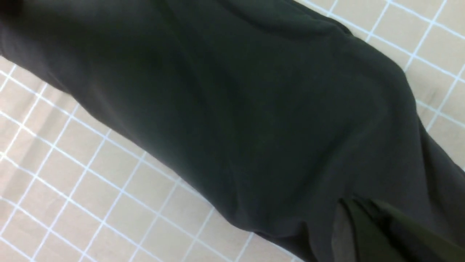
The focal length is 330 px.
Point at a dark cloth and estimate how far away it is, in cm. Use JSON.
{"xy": [239, 84], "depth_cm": 33.2}
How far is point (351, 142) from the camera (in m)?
0.317
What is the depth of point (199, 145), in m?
0.326
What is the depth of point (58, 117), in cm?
36.6
